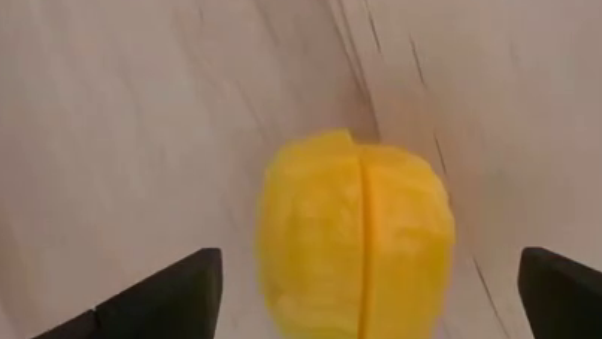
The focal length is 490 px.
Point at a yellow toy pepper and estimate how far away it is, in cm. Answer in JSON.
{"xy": [354, 242], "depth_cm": 9.8}
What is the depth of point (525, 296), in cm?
10.7
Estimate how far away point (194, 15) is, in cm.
14.1
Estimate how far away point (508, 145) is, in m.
0.136
